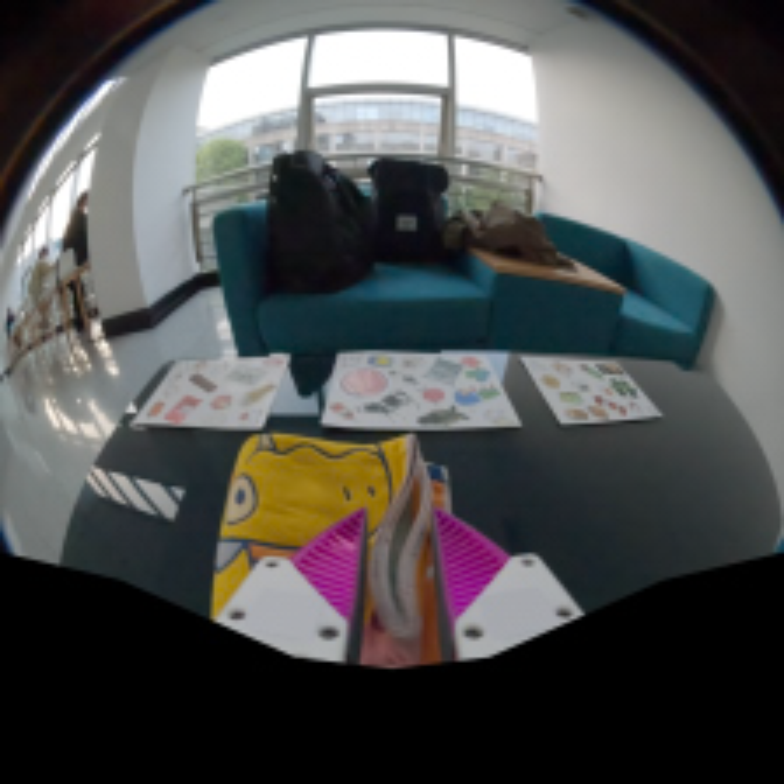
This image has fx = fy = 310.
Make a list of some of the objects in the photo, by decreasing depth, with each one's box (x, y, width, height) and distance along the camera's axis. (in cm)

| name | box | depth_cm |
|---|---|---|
| black backpack | [368, 158, 80, 104] | 93.1 |
| teal sofa | [214, 203, 479, 157] | 72.2 |
| brown bag | [444, 200, 130, 70] | 71.6 |
| black backpack | [270, 150, 104, 144] | 62.7 |
| white sticker sheet | [522, 357, 140, 67] | 36.2 |
| white sticker sheet | [322, 350, 200, 80] | 35.5 |
| white sticker sheet | [133, 354, 157, 76] | 34.5 |

